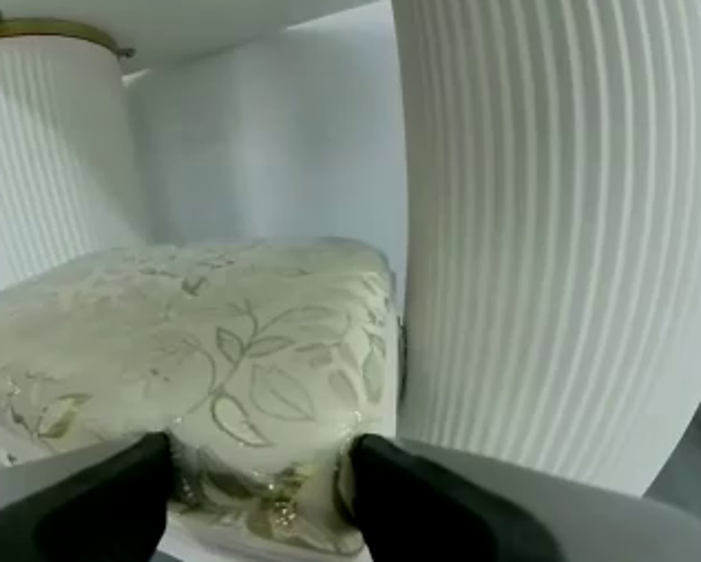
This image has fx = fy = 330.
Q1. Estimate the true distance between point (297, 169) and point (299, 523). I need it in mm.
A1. Roughly 667 millimeters.

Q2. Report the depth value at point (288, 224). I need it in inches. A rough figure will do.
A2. Maybe 29 inches.

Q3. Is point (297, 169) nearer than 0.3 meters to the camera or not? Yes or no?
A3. No

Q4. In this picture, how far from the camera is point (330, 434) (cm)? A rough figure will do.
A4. Roughly 10 centimeters from the viewpoint.

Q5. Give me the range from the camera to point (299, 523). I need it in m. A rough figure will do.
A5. Its depth is about 0.09 meters.

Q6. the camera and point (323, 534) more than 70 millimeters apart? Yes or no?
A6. Yes

